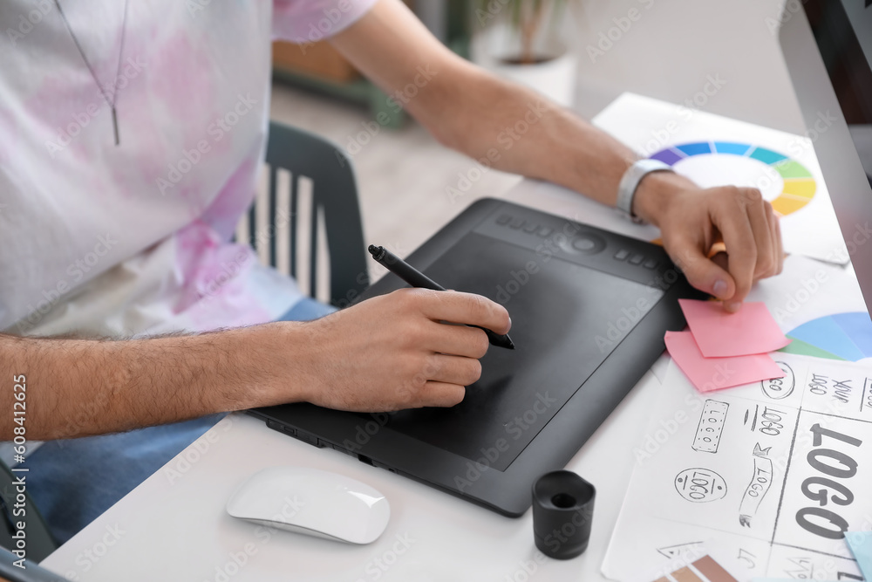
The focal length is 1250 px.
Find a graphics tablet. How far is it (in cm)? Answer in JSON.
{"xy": [548, 366], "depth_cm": 91.1}
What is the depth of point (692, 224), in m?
1.02
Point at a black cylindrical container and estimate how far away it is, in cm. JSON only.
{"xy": [562, 514], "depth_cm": 77.8}
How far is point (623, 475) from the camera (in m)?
0.85
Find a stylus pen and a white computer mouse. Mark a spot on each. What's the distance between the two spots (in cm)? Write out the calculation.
Stylus pen: pixel (426, 283), depth ~ 91.9 cm
White computer mouse: pixel (312, 504), depth ~ 82.0 cm
Offset in the image plane ~ 16.3 cm
Depth offset = 91.9 - 82.0 = 9.9 cm
Straight-line distance = sqrt(offset in the image plane**2 + depth offset**2) = sqrt(16.3**2 + 9.9**2) = 19.1 cm
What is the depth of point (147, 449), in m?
1.04
